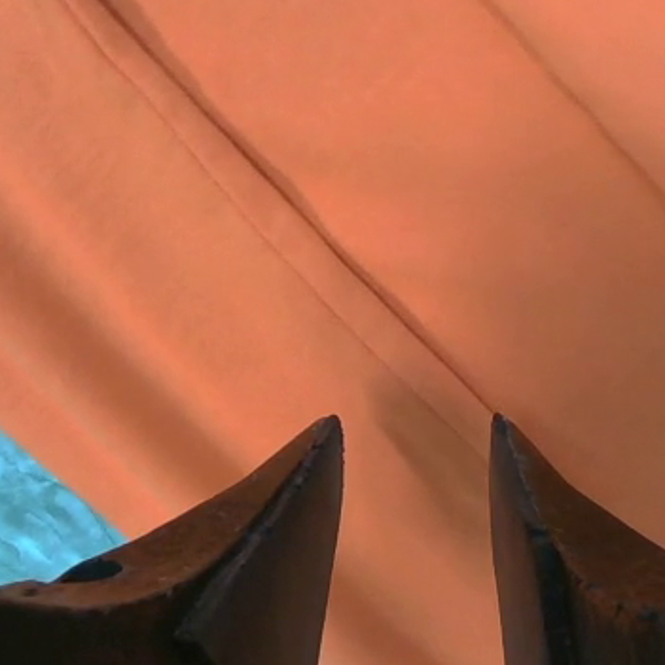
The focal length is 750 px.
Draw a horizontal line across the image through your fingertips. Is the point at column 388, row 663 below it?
Yes.

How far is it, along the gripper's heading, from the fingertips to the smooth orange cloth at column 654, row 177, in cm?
About 3.7 centimetres.

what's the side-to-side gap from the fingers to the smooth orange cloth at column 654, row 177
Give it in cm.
Right by 4.7 centimetres.

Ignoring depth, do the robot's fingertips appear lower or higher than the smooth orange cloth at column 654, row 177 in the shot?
Lower.

